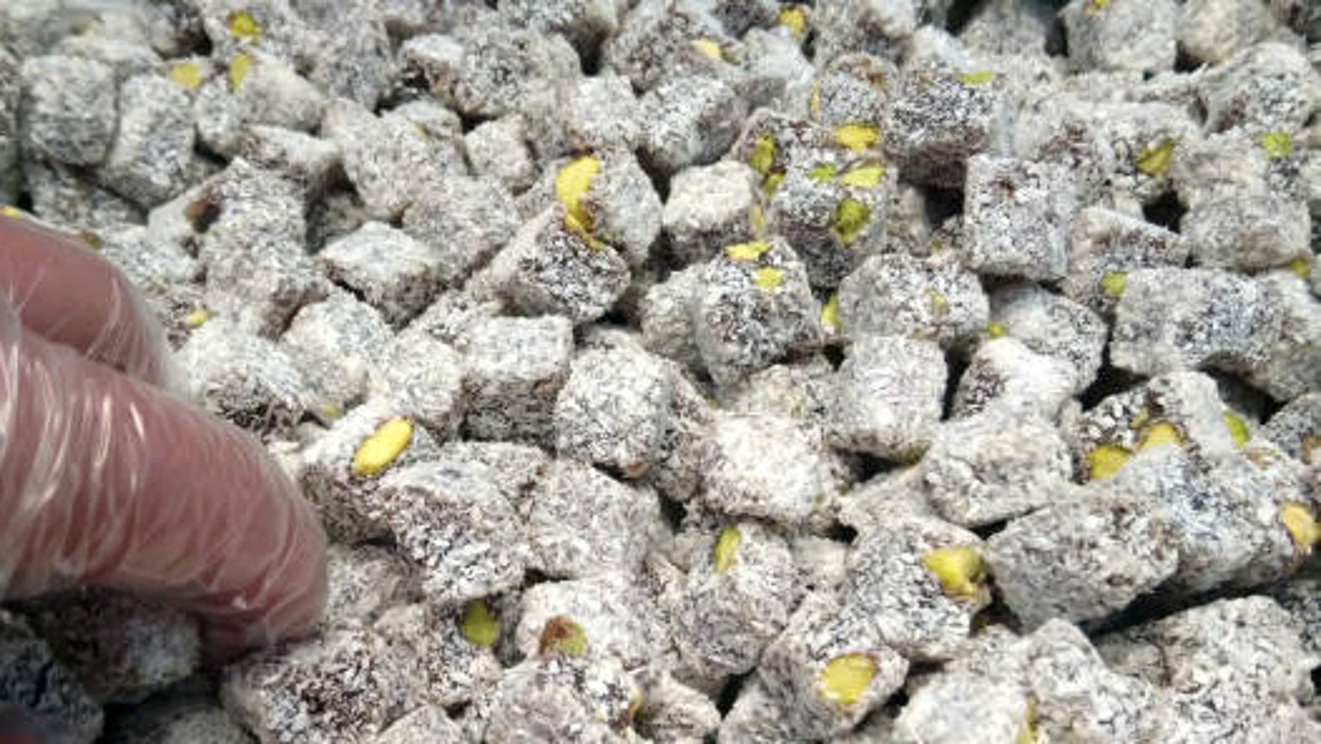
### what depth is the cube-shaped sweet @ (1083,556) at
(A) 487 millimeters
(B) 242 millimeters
B

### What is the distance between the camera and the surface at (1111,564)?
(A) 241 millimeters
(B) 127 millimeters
A

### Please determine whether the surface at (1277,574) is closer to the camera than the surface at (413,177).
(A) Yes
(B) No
A

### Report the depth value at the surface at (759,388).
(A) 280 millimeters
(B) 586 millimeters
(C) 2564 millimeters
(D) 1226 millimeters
A

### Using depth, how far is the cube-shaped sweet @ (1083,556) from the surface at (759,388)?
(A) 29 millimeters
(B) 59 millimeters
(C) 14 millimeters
B

